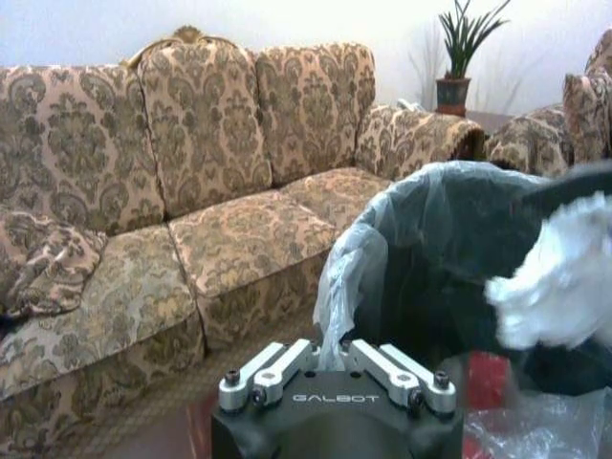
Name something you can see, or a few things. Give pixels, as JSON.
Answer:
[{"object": "translucent liner", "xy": [356, 276]}, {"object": "white crumpled wad", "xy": [559, 276]}]

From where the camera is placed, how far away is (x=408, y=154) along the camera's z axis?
158.3cm

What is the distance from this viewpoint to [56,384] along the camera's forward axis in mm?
791

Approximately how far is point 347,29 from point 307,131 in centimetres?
79.6

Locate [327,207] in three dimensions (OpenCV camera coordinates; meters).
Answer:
(0.083, -0.083, 1.415)

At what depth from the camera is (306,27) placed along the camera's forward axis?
196.5cm

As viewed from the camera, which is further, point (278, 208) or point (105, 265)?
point (278, 208)

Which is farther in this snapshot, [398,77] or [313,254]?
[398,77]

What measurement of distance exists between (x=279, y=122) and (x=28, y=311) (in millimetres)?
1162

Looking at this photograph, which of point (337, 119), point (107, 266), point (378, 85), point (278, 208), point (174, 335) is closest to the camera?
point (174, 335)

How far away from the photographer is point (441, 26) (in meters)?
2.575

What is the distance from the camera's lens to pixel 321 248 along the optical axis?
3.756 feet

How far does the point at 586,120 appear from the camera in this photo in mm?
1301

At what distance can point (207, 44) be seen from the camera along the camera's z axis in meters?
1.479

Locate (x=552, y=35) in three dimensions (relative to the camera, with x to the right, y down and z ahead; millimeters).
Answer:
(2037, -1225, 2594)

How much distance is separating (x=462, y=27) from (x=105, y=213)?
2.515 m

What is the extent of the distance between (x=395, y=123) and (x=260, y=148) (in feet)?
2.436

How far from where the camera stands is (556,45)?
101.77 inches
